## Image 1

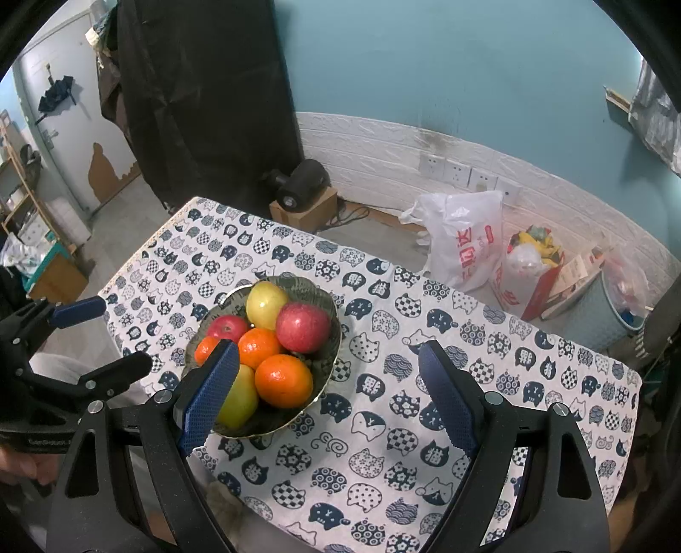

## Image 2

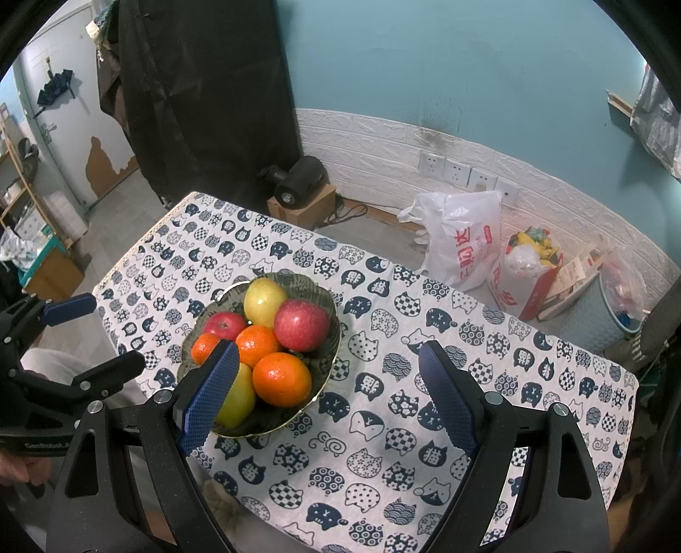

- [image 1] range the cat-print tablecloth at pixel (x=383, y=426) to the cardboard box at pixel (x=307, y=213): 81 cm
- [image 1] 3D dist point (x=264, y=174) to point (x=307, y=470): 92 cm
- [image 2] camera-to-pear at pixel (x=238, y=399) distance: 25 cm
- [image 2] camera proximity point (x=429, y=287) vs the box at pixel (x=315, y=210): point (x=429, y=287)
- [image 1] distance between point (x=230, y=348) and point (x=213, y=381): 2 cm
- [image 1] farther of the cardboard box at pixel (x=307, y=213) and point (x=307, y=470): the cardboard box at pixel (x=307, y=213)
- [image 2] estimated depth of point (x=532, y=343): 30 cm
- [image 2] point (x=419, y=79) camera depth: 55 cm
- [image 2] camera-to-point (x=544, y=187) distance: 53 cm
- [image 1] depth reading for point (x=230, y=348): 10 cm
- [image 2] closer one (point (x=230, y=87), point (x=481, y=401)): point (x=481, y=401)
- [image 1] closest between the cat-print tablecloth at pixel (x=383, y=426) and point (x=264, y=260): the cat-print tablecloth at pixel (x=383, y=426)
